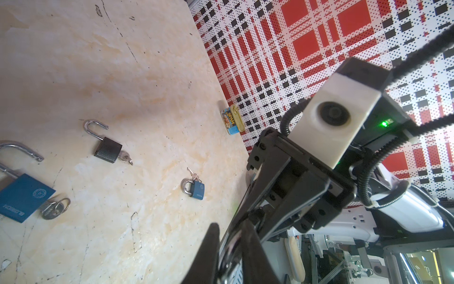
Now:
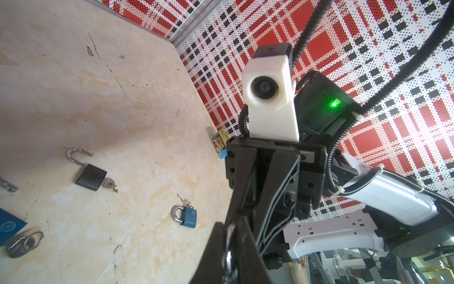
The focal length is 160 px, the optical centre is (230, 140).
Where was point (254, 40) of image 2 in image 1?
[278, 4]
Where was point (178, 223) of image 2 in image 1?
[187, 195]
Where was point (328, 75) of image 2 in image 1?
[356, 55]
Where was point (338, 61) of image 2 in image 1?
[373, 38]
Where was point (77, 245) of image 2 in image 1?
[99, 210]
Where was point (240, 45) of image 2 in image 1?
[262, 8]
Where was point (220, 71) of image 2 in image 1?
[236, 39]
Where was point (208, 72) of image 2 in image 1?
[223, 39]
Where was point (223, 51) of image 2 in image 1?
[242, 15]
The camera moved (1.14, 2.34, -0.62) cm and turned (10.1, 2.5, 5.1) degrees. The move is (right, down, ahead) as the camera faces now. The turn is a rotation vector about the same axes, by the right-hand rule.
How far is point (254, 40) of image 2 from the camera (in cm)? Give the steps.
Match in image 1: (278, 4)
Lens distortion: small, but non-square pixels can throw off triangulation
Depth by eye ≈ 63.5 cm
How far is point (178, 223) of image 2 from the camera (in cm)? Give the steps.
Match in image 1: (187, 195)
Lens distortion: small, but non-square pixels can throw off triangulation
Depth by eye ≈ 34.9 cm
